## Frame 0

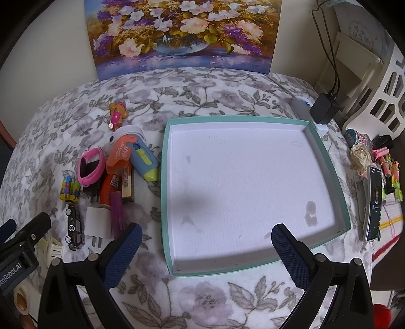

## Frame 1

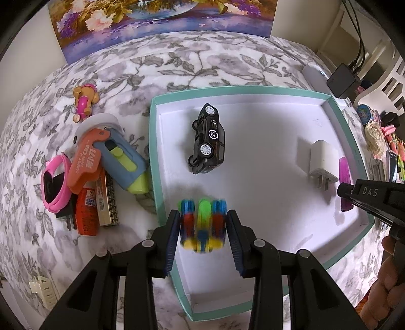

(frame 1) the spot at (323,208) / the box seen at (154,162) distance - 20.9 centimeters
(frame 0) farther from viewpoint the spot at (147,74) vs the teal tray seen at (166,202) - The spot at (147,74)
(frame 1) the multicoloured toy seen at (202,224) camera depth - 12.0 centimeters
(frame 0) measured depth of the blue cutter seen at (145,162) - 21.8 centimeters
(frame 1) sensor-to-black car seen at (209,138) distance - 13.7 centimeters
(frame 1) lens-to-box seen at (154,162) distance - 13.8 centimeters
